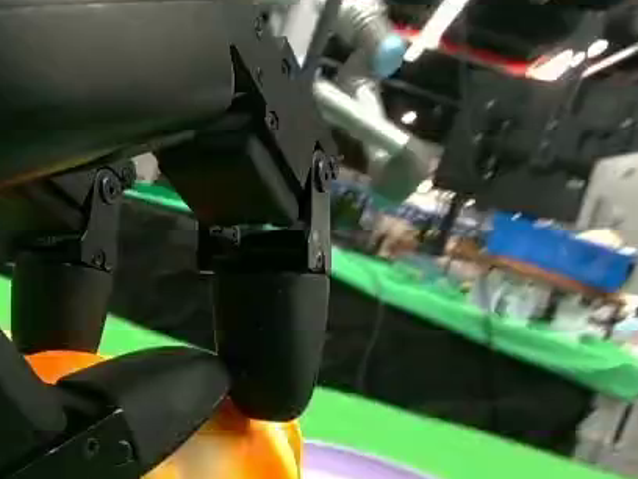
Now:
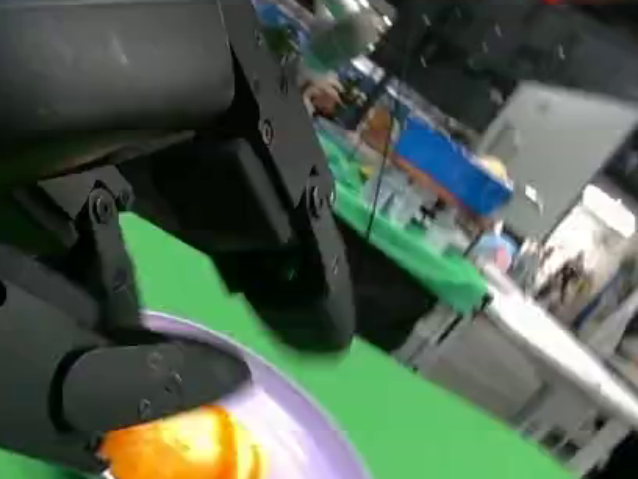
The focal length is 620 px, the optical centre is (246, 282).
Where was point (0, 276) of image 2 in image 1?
moved
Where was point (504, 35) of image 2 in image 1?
[562, 125]
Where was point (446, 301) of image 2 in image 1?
[605, 390]
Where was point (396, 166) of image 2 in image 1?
[496, 270]
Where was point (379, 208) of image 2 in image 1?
[492, 311]
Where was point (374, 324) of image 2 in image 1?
[531, 439]
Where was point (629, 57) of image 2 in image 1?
out of view
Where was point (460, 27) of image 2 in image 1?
[514, 133]
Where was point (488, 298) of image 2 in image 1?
out of view
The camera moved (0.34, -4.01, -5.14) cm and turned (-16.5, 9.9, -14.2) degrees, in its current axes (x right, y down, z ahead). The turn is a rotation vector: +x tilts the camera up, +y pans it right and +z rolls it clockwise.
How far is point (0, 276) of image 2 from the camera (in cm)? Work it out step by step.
In image 1: it moved, so can't triangulate
Depth ≈ 10.1 cm
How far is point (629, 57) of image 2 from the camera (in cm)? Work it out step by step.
In image 1: out of view, so can't triangulate
Depth ≈ 206.0 cm
